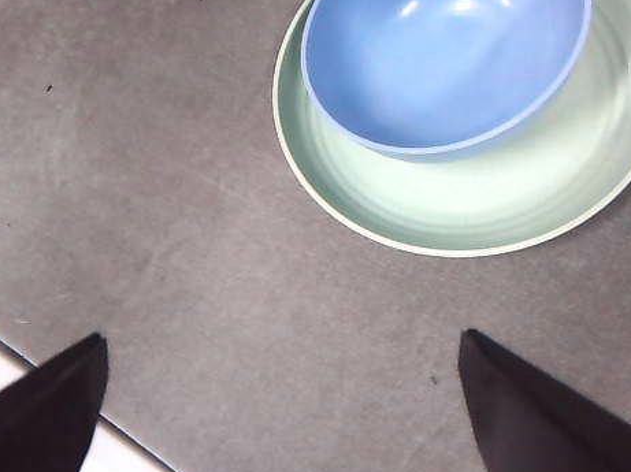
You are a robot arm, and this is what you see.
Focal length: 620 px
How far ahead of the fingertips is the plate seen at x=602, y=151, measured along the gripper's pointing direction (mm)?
197

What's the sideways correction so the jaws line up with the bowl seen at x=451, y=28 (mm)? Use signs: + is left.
-96

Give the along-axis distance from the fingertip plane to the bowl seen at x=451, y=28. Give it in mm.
265

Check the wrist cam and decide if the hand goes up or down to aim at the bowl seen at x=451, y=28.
up

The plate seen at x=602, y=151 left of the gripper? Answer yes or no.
No

